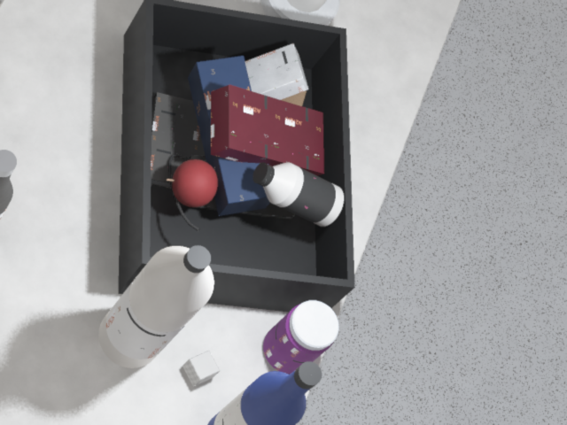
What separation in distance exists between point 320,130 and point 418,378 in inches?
36.19

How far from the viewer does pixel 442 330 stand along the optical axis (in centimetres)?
335.2

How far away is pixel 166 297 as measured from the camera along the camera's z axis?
2173mm

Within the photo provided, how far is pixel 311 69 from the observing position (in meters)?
2.661

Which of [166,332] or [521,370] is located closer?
[166,332]

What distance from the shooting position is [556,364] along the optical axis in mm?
3412

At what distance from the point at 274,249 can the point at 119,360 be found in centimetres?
29.7

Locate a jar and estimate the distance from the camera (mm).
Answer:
[300, 336], 2359 mm

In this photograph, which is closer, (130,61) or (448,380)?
(130,61)

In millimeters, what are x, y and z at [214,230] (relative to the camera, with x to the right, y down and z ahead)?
(-97, 26, 2504)

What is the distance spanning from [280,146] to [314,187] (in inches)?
3.25

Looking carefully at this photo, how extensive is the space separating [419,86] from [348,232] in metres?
0.377

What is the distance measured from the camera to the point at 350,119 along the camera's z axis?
2656 millimetres

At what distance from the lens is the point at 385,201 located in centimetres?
341.6

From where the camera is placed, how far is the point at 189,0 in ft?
8.650

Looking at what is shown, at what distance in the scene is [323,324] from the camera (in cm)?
237.7

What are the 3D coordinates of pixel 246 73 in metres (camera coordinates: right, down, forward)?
(-0.051, -0.194, 2.473)

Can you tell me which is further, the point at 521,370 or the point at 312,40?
the point at 521,370
